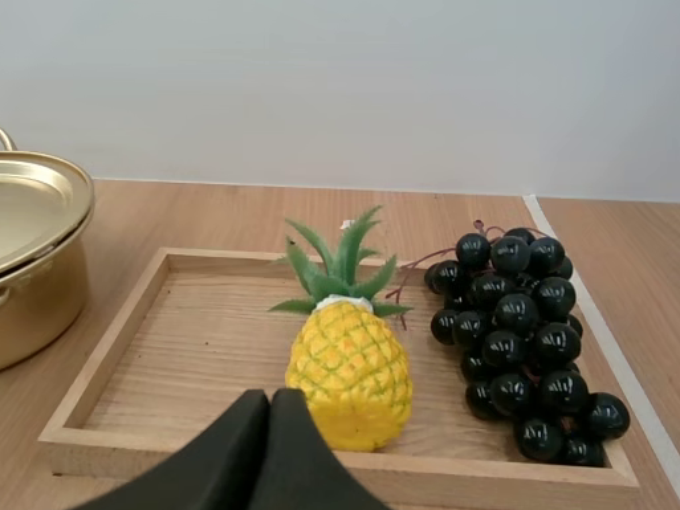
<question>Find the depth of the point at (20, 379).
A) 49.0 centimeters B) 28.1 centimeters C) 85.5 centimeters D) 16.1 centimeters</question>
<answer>B</answer>
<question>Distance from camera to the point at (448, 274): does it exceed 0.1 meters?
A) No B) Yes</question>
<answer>B</answer>
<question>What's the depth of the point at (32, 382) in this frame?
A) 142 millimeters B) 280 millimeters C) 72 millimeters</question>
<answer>B</answer>
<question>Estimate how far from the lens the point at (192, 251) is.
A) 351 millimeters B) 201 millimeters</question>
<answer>A</answer>
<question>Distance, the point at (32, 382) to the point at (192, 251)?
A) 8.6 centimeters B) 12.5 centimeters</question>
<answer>B</answer>
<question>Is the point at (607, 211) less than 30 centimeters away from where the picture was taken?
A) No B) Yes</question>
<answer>A</answer>
